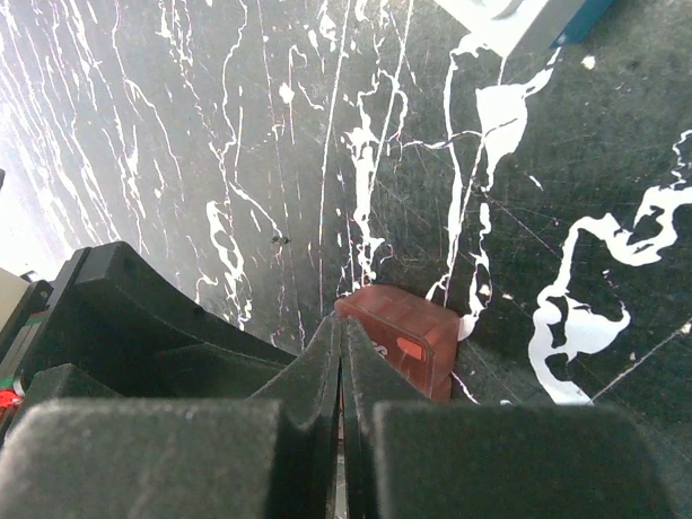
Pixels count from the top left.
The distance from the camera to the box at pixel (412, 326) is 13.9cm.
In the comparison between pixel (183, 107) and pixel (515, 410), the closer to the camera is pixel (515, 410).
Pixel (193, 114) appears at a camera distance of 20.4cm.
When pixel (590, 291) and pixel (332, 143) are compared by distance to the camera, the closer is pixel (590, 291).
